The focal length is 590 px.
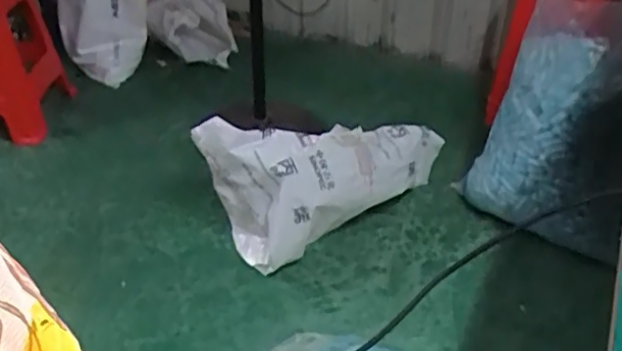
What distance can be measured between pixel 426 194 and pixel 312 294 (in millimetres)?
848

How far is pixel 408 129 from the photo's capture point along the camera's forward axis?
6.624 feet

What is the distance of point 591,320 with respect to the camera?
1447 mm

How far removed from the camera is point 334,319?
1487 millimetres

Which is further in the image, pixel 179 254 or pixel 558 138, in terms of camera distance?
pixel 179 254

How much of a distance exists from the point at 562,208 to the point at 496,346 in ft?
1.273

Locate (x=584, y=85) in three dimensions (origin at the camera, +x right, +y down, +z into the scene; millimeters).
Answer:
(639, -211, 1386)

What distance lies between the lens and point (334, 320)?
4.859 feet

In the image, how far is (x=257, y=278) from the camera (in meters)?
1.581

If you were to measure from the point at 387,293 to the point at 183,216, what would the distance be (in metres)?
0.747

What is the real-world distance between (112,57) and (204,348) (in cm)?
179.1

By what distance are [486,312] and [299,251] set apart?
1.728 ft

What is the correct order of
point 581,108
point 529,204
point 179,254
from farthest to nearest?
1. point 179,254
2. point 529,204
3. point 581,108

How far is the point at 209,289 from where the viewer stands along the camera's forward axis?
5.127 feet

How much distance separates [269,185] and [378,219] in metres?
0.460

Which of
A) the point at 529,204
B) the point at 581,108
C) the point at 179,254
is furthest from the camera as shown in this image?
the point at 179,254

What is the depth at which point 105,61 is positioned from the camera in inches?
108.70

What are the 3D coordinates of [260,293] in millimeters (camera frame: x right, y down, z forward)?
(-131, 305, 1537)

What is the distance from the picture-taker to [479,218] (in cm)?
187.9

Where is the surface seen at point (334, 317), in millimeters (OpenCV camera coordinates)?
(60, 357, 1488)

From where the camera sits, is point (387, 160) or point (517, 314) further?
point (387, 160)

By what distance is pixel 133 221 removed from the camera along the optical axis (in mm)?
1963
